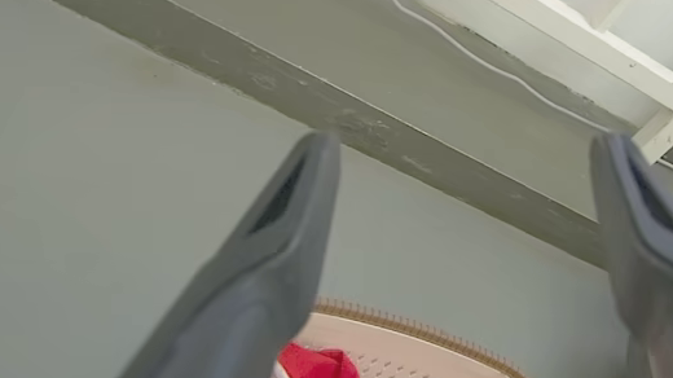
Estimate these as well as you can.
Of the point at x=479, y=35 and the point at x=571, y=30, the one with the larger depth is the point at x=479, y=35.
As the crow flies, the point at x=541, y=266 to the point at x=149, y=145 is 0.525 m.
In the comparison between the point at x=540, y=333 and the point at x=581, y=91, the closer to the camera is the point at x=540, y=333.
